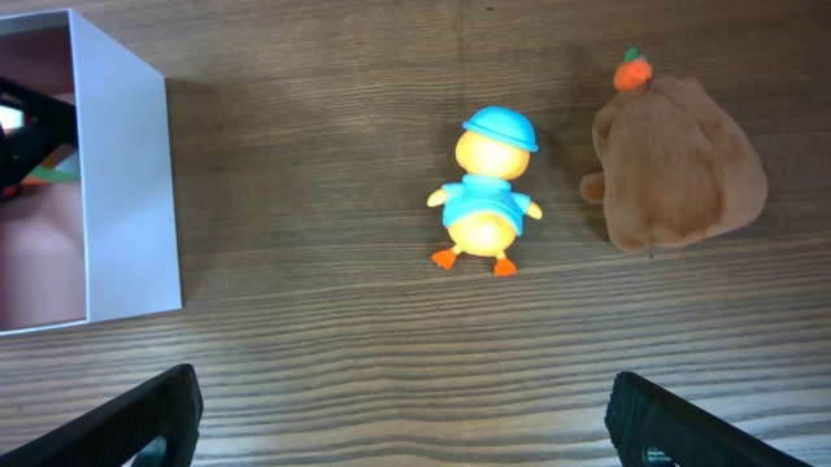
Compared with the fingertips, the brown plush at column 679, row 187 sits off to the side by 6.1 inches right.
Compared with the fingertips, the blue cap at column 500, row 123 sits off to the side by 2.3 inches right.
From the hand camera's perspective, the blue cap at column 500, row 123 is offset from the gripper centerline by 0.8 inches up.
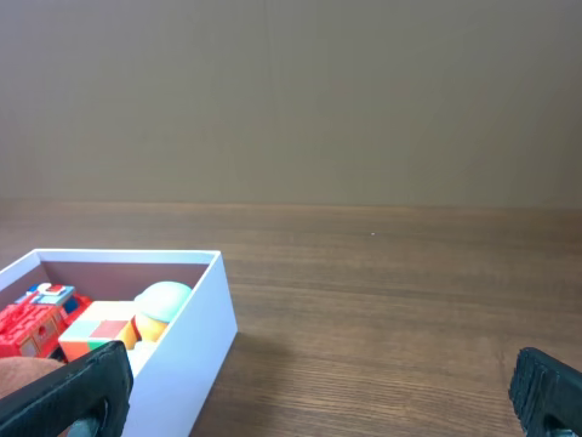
Compared with the fingertips, the brown plush at column 1, row 375 sits off to the side by 7.8 inches left.
Compared with the fingertips, the colour cube at column 104, row 325 sits off to the side by 7.3 inches left.
From the hand camera's perspective, the brown plush at column 1, row 375 is offset from the gripper centerline by 4.5 inches down.
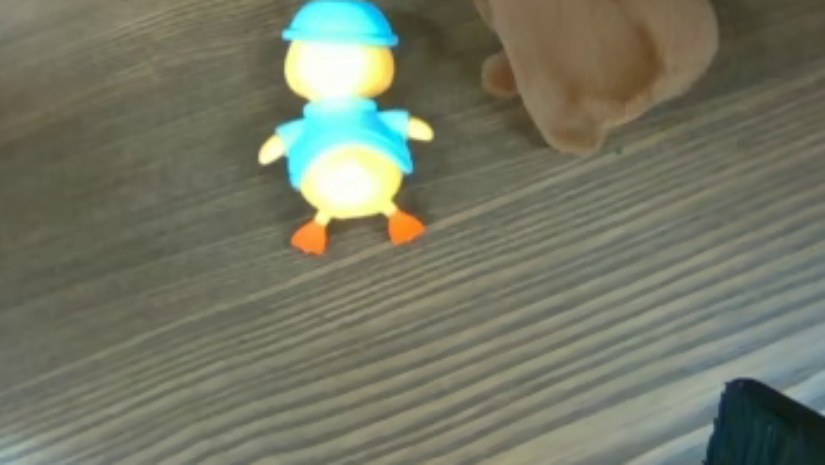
Compared with the fingertips, the blue cap at column 340, row 17 sits off to the side by 0.3 inches left.
Compared with the fingertips, the brown plush at column 591, row 5 sits off to the side by 3.7 inches right.
